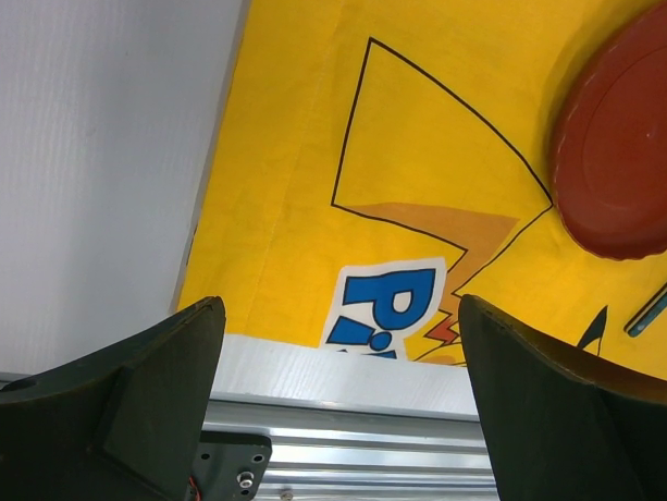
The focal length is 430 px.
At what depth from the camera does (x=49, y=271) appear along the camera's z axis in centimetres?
23.5

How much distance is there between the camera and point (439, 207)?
0.269 meters

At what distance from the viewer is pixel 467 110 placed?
9.57 inches

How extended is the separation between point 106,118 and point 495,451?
0.216 m

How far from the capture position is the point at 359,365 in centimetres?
31.9

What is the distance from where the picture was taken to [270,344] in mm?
292

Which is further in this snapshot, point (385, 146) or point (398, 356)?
point (398, 356)

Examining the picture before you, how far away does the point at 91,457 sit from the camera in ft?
0.237

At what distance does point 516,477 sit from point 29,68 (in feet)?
0.799

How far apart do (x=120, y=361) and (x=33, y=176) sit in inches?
6.76

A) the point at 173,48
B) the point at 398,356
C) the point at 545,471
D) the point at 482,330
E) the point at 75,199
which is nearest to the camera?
the point at 545,471

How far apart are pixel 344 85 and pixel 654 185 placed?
0.241 meters

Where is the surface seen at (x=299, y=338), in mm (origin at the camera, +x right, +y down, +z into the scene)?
(-23, 60, 293)

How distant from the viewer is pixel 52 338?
10.00 inches

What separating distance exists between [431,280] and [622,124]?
15.8cm

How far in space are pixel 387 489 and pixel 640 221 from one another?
12.46 inches

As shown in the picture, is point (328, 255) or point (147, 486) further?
point (328, 255)

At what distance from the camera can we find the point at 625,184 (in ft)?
0.959

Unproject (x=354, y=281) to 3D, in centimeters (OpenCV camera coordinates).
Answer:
(1.4, 2.0, 28.1)

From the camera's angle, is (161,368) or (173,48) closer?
(161,368)

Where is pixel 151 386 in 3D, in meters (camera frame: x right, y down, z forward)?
(-0.040, 0.030, 0.094)

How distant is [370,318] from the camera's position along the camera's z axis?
0.299m

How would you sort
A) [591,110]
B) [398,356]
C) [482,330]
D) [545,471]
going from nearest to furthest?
[545,471]
[482,330]
[591,110]
[398,356]
